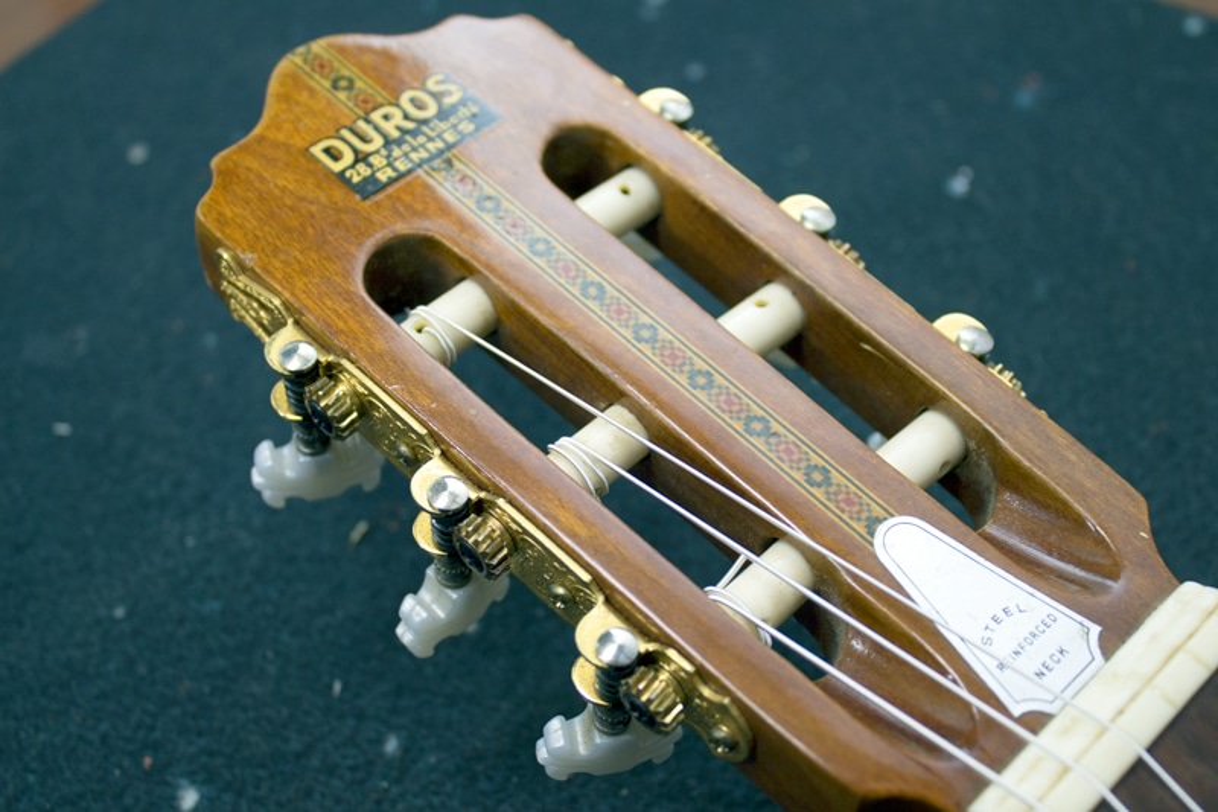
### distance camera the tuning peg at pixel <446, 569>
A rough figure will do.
36 cm

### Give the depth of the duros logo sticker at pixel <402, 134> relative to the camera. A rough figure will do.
38 cm

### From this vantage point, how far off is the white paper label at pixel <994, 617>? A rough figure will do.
34 cm

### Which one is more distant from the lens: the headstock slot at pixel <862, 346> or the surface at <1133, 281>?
the surface at <1133, 281>

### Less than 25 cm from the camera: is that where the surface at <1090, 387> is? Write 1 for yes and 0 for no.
0

